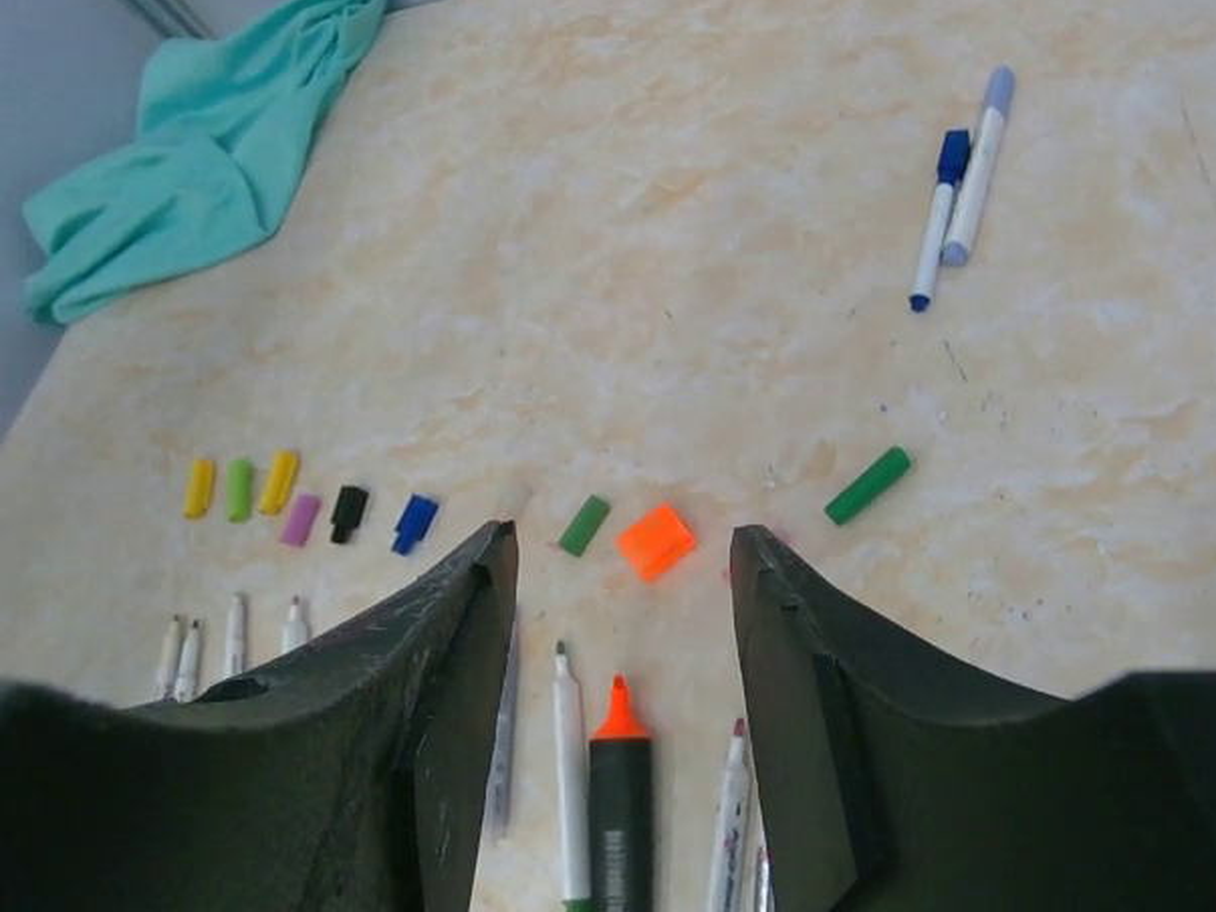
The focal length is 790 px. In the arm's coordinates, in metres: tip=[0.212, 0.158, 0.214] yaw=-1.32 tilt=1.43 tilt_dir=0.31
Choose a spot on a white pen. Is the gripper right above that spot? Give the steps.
White pen: pixel (733, 812)
Where the gripper would land: (833, 732)
Offset right in the image: about -0.042 m
Offset up in the image: about -0.027 m
Image right, in the arm's axes = (cos(yaw), sin(yaw)) = (cos(-1.32), sin(-1.32)) = (0.248, -0.969)
Image up, in the arm's axes = (-sin(yaw), cos(yaw)) = (0.969, 0.248)
Move = offset right * image right + offset up * image up = -0.042 * (0.248, -0.969) + (-0.027) * (0.969, 0.248) = (-0.037, 0.034) m
New position = tip + move = (0.212, 0.158) + (-0.037, 0.034) = (0.175, 0.192) m
Length of the move = sqrt((-0.037)^2 + 0.034^2) = 0.050 m
Lined up (within 0.02 m)? 0.050 >= 0.02, so no
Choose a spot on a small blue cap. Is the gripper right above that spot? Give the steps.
Small blue cap: pixel (956, 144)
Where the gripper would land: (833, 732)
Offset right in the image: about 0.102 m
Offset up in the image: about 0.273 m
Image right, in the arm's axes = (cos(yaw), sin(yaw)) = (cos(-1.32), sin(-1.32)) = (0.248, -0.969)
Image up, in the arm's axes = (-sin(yaw), cos(yaw)) = (0.969, 0.248)
Move = offset right * image right + offset up * image up = 0.102 * (0.248, -0.969) + 0.273 * (0.969, 0.248) = (0.290, -0.031) m
New position = tip + move = (0.212, 0.158) + (0.290, -0.031) = (0.502, 0.127) m
Length of the move = sqrt(0.290^2 + (-0.031)^2) = 0.292 m
Lined up (within 0.02 m)? 0.292 >= 0.02, so no
